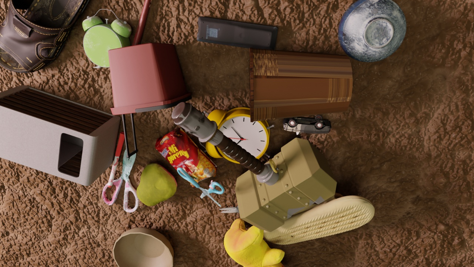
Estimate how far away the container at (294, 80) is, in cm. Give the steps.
Edges: (249, 84), (352, 84)
Real size across the line of sight: about 18.4 cm
Apparent size = 352 - 249 = 103 px
Focal length: about 340 px
Distance = focal length * real size / apparent size = 340 * 18.4 / 103 = 60.7 cm
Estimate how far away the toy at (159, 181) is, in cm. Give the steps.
Edges: (154, 163), (154, 205)
Real size across the line of sight: about 9.6 cm
Apparent size = 205 - 163 = 42 px
Distance = focal length * real size / apparent size = 340 * 9.6 / 42 = 77.7 cm
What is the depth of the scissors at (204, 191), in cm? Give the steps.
Edges: (176, 170), (223, 192)
Real size across the line of sight: about 10.9 cm
Apparent size = sqrt((223 - 176)^2 + (192 - 170)^2) = 52 px
Distance = focal length * real size / apparent size = 340 * 10.9 / 52 = 71.3 cm
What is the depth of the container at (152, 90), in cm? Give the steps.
Edges: (131, 46), (131, 156)
Real size across the line of sight: about 20.8 cm
Apparent size = 156 - 46 = 110 px
Distance = focal length * real size / apparent size = 340 * 20.8 / 110 = 64.3 cm
